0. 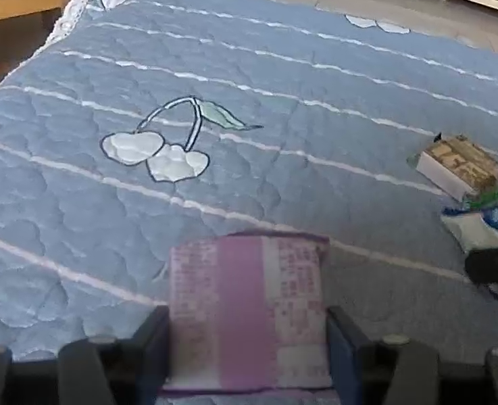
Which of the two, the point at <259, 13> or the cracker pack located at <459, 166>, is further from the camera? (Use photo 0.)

The point at <259, 13>.

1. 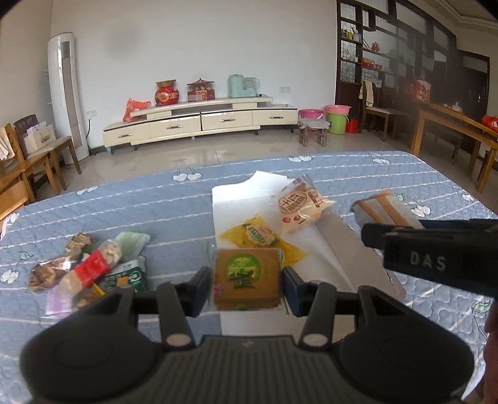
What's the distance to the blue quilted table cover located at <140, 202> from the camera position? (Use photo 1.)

16.1 inches.

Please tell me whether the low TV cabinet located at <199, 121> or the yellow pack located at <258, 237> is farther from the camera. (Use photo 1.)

The low TV cabinet.

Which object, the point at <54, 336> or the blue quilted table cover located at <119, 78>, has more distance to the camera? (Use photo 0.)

The blue quilted table cover located at <119, 78>.

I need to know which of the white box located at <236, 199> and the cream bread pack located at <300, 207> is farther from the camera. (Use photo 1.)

The white box.

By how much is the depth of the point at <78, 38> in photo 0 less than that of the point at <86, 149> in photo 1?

70.1 inches.

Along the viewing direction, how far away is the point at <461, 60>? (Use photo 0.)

16.0 inches.

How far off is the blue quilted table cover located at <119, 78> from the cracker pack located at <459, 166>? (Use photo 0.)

8.7 inches.

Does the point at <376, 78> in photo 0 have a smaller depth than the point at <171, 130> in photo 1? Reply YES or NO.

YES.

